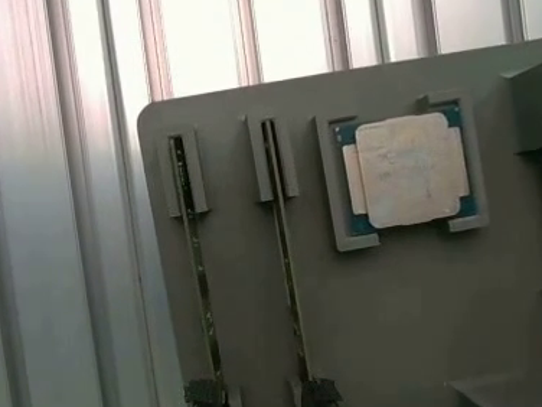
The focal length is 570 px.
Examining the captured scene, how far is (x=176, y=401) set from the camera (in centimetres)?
24.5

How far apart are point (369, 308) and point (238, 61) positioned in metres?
0.12

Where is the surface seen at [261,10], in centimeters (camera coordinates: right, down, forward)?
(-0.4, -8.5, 25.4)

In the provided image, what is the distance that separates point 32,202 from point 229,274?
0.09 metres

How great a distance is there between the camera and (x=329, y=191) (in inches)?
9.24

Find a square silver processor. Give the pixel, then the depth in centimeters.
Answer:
(404, 169), 23.5 centimeters

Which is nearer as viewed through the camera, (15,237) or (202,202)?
(202,202)

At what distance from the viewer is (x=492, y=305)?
0.25 metres

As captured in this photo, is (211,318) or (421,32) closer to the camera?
(211,318)

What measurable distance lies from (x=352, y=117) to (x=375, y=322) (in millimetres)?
87

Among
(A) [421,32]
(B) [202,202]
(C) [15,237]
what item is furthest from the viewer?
(A) [421,32]

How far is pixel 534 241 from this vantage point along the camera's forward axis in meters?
0.25

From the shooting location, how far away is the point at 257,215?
24.1 centimetres

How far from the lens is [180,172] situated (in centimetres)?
21.8

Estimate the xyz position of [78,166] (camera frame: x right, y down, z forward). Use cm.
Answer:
(-8.5, -1.6, 24.7)

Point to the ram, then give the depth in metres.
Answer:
(289, 270), 0.232 metres

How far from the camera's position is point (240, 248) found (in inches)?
9.43

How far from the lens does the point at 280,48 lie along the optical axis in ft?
0.83

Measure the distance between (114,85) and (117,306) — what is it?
9.7 centimetres
